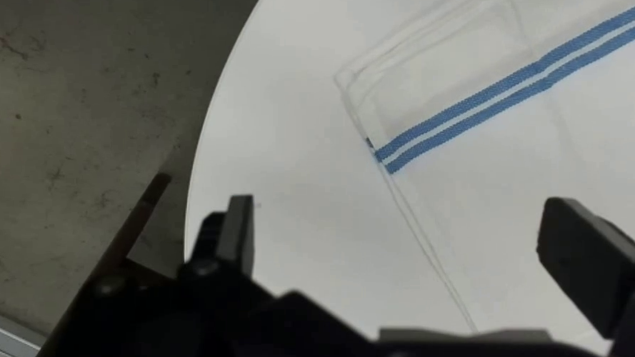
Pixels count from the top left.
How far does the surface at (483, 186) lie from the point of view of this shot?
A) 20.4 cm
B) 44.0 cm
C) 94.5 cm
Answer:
B
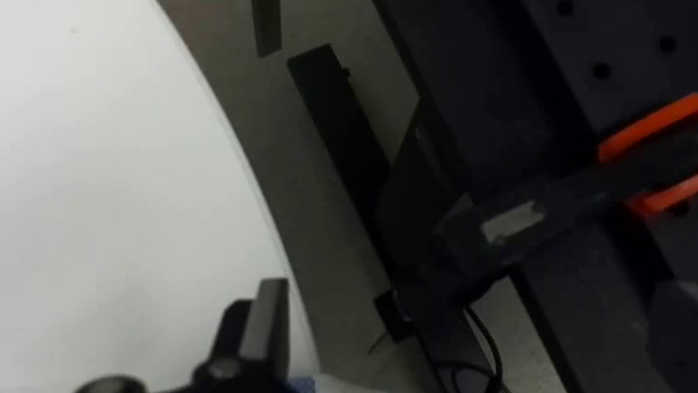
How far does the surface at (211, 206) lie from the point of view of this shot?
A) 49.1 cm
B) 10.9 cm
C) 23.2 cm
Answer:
C
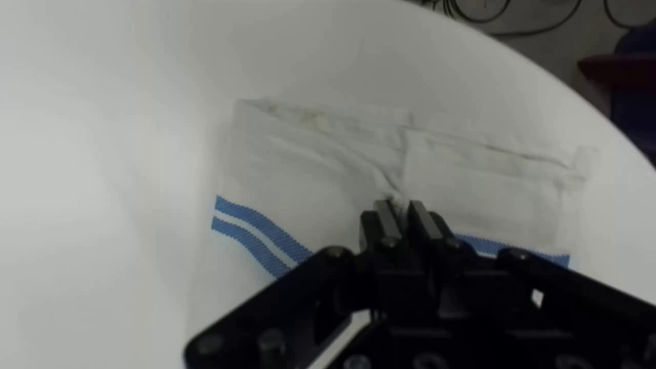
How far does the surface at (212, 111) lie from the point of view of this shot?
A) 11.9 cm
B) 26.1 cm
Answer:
B
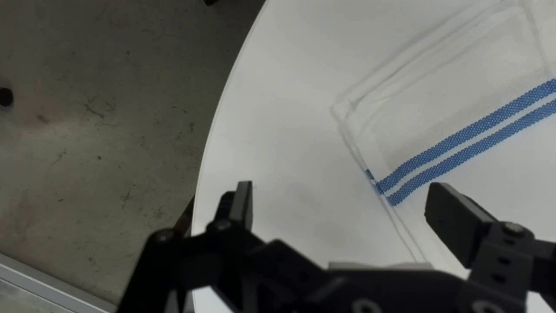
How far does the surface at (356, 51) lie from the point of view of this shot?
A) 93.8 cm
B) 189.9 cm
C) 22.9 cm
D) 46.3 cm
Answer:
C
